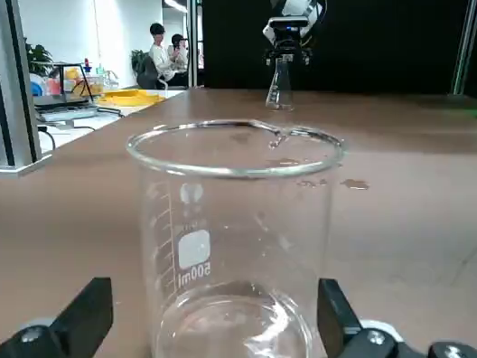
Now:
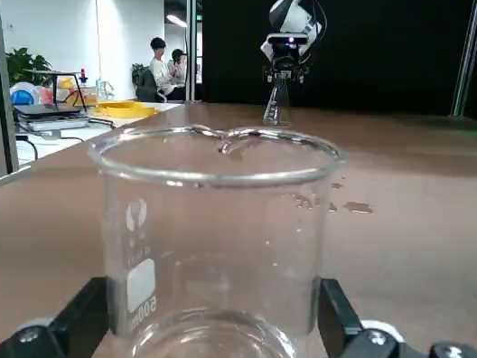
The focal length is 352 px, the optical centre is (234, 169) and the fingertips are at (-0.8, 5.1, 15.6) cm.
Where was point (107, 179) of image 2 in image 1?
[141, 172]
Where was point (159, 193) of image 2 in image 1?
[187, 184]
